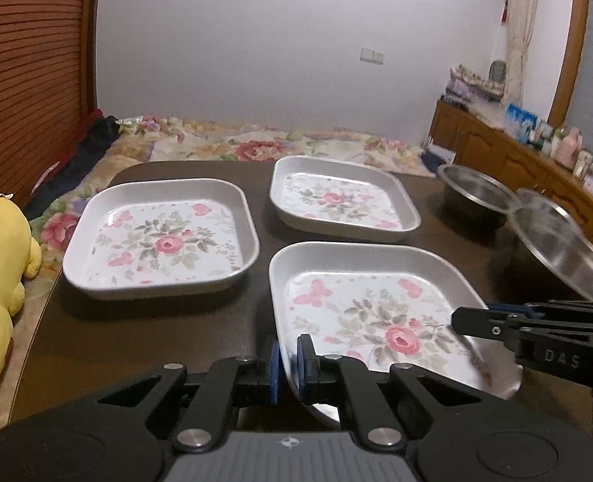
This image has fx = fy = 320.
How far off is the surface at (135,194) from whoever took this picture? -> approximately 28.5 centimeters
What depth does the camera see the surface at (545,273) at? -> approximately 21.9 centimeters
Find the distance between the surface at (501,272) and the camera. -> approximately 29.4 centimeters
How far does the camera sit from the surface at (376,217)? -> approximately 33.2 centimeters
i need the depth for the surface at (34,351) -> approximately 14.9 centimeters
